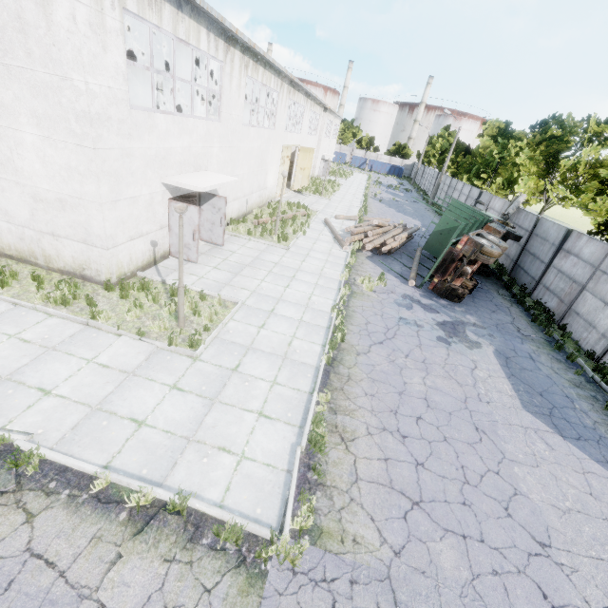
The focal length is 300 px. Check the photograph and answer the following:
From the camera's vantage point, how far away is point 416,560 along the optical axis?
4699mm

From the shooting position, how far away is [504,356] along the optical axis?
10.5 meters

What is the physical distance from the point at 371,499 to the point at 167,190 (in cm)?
1101

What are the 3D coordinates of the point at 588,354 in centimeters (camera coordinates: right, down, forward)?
(1077, 192, 1151)

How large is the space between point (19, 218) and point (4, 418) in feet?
21.4

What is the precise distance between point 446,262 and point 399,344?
17.7ft

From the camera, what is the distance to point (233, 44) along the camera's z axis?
40.5 ft

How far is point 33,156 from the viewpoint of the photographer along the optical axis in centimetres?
791

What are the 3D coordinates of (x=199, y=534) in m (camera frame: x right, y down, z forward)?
(-1.53, 3.38, 4.46)

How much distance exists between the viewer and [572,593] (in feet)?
15.5

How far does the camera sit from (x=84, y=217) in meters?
8.44

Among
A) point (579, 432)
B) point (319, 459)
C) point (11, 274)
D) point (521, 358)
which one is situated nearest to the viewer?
point (319, 459)

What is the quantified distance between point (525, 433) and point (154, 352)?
934 centimetres

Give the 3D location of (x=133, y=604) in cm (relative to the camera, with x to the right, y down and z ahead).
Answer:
(-208, 367, 371)

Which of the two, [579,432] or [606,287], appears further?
[606,287]

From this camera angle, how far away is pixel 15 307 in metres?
7.86

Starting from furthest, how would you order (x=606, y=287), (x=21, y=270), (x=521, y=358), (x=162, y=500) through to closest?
(x=606, y=287) > (x=521, y=358) > (x=21, y=270) > (x=162, y=500)

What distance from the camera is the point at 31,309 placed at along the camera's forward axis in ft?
26.0

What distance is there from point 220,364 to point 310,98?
2751 centimetres

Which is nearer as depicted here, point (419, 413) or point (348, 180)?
point (419, 413)

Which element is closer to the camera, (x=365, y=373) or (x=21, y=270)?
(x=365, y=373)

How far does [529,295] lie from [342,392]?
562 inches

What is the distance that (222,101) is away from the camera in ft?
41.8
